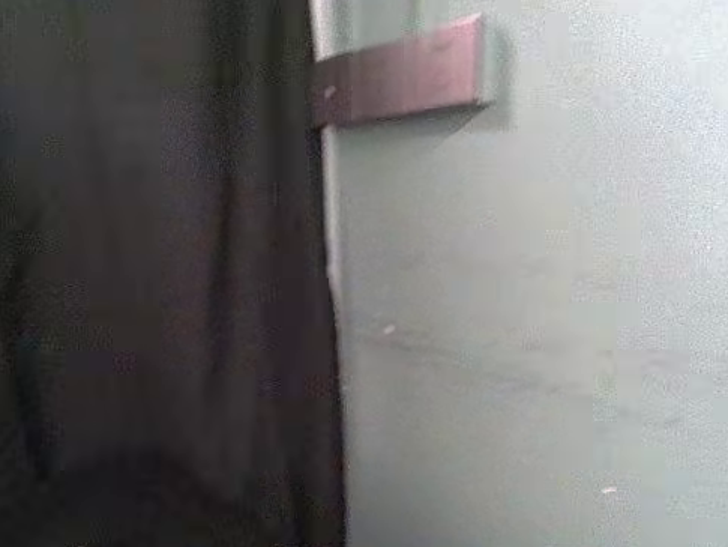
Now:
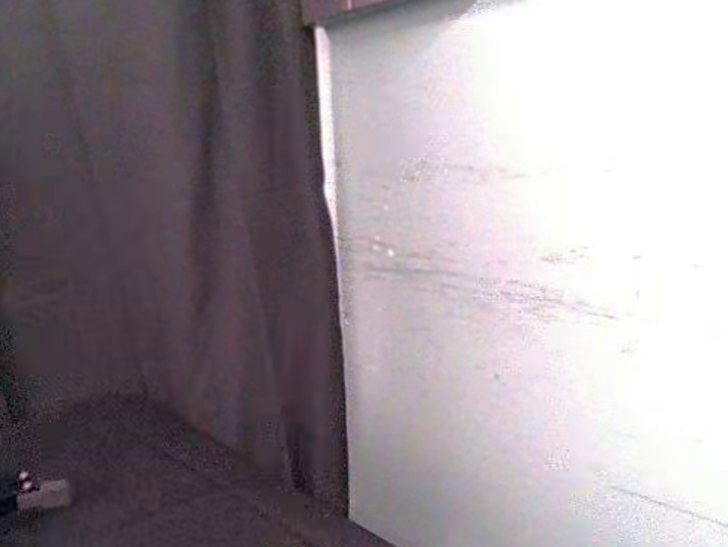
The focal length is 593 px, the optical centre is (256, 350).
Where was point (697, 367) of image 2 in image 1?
[657, 449]
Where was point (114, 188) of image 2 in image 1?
[140, 266]
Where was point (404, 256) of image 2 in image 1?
[400, 333]
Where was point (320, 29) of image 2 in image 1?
[328, 131]
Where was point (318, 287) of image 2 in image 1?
[322, 356]
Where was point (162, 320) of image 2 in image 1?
[178, 384]
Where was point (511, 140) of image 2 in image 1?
[497, 242]
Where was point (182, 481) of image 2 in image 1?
[203, 542]
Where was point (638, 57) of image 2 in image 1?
[604, 187]
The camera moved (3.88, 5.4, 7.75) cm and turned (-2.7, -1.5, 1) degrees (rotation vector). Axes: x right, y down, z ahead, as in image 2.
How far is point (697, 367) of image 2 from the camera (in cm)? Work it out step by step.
In image 1: (657, 449)
Lens distortion: small
With the camera's turn undone = (657, 449) rotated by (2.7, 1.5, -1) degrees = (679, 415)
Shift in y = 415 − 367 = 48 px
Pixels from centre = 415 − 350 = 65 px
Depth = (focal length × move down − pixels from centre × move ahead) / shift = (593 × 5.4 − 65 × 7.75) / 48 = (3202.2 − 503.75) / 48 = 2698.45 / 48 = 56.2 cm
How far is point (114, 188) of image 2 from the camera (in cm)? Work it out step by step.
In image 1: (140, 266)
Lens distortion: small
With the camera's turn undone = (140, 266) rotated by (2.7, 1.5, -1) degrees = (154, 240)
Shift in y = 240 − 188 = 52 px
Pixels from centre = 240 − 350 = -110 px
Depth = (focal length × move down − pixels from centre × move ahead) / shift = (593 × 5.4 − (-110) × 7.75) / 52 = (3202.2 − (-852.5)) / 52 = 4054.7 / 52 = 78.0 cm
